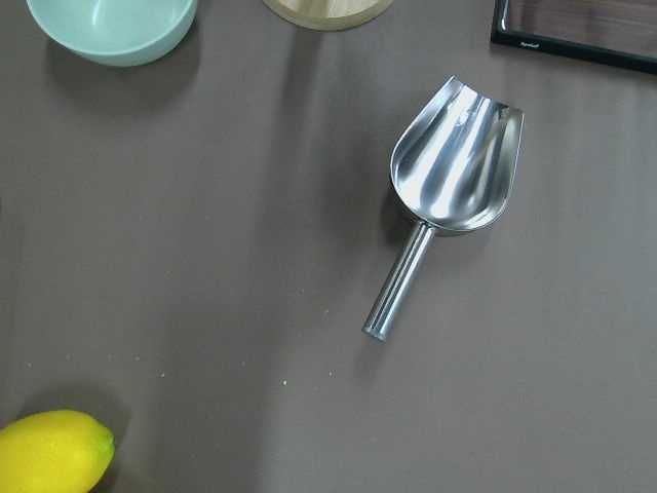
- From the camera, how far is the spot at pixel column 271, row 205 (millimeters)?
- Depth: 401 mm.
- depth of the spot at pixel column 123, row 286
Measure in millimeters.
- Maybe 388 mm.
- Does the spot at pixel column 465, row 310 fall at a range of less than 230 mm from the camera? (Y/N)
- N
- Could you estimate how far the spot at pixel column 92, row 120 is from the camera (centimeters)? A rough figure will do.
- It's about 41 cm away.
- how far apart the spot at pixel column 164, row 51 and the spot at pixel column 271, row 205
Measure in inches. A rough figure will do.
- Approximately 6 in.
